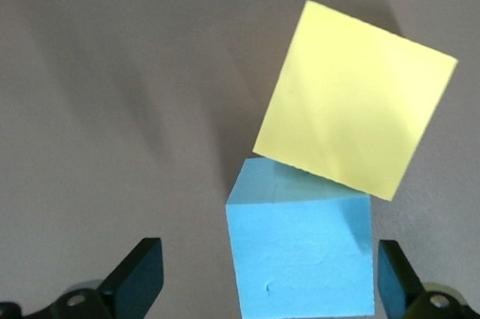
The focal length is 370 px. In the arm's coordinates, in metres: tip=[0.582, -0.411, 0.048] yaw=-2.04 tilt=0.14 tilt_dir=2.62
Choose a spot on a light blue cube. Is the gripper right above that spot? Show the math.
Light blue cube: pixel (301, 255)
Going straight down, the gripper lands at: (270, 260)
Error right in the image ~ 0.014 m
Error up in the image ~ 0.009 m
Image right, in the arm's axes = (cos(yaw), sin(yaw)) = (cos(-2.04), sin(-2.04)) = (-0.452, -0.892)
Image up, in the arm's axes = (-sin(yaw), cos(yaw)) = (0.892, -0.452)
Move = error right * image right + error up * image up = 0.014 * (-0.452, -0.892) + 0.009 * (0.892, -0.452) = (0.002, -0.017) m
Goal = tip + move = (0.582, -0.411) + (0.002, -0.017) = (0.584, -0.428) m
Distance to move = sqrt(0.002**2 + (-0.017)**2) = 0.017 m
Lined up (within 0.02 m)? 0.017 < 0.02, so yes
